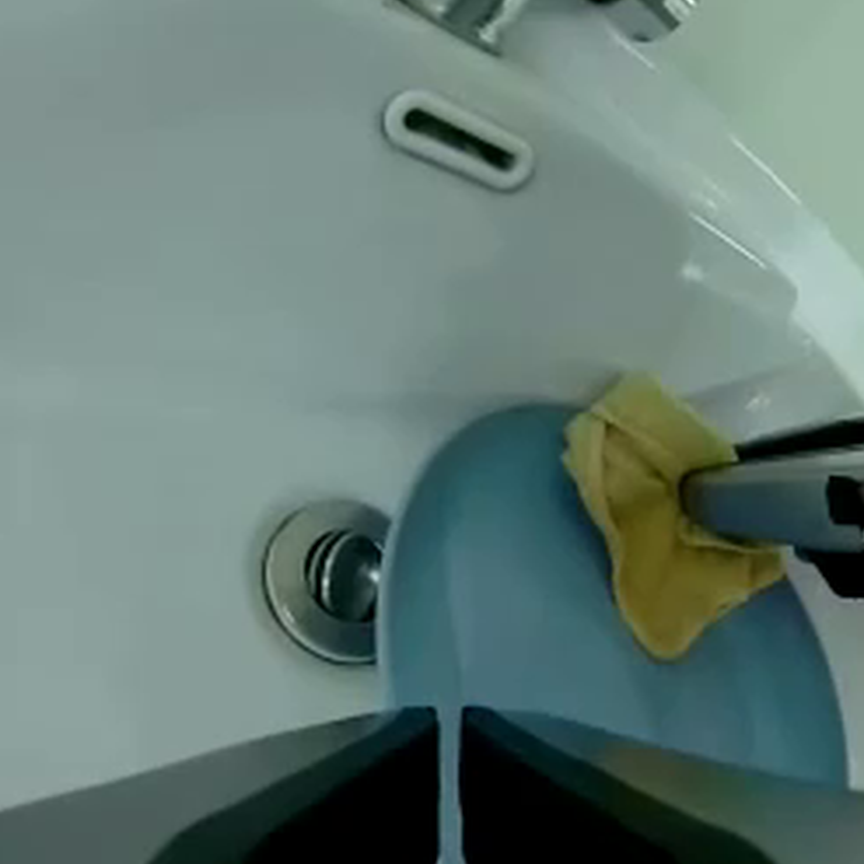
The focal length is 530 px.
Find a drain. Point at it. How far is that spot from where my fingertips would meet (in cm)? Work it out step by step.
Where the fingertips would meet: pixel (479, 688), depth ~ 11.0 cm
Drain: pixel (323, 554), depth ~ 18.3 cm
Ahead = object depth - fingertip depth = 18.3 - 11.0 = 7.3 cm
Right of the fingertips ~ -5.0 cm
Down from the fingertips ~ -1.5 cm
Distance = sqrt(ahead**2 + right**2 + down**2) = sqrt(7.3**2 + (-5.0)**2 + (-1.5)**2) = 9.0 cm
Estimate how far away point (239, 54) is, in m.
0.117
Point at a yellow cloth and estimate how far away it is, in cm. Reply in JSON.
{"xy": [627, 456], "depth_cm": 23.1}
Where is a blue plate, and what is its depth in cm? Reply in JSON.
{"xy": [494, 606], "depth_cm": 20.0}
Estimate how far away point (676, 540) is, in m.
0.224
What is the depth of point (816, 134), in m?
0.375
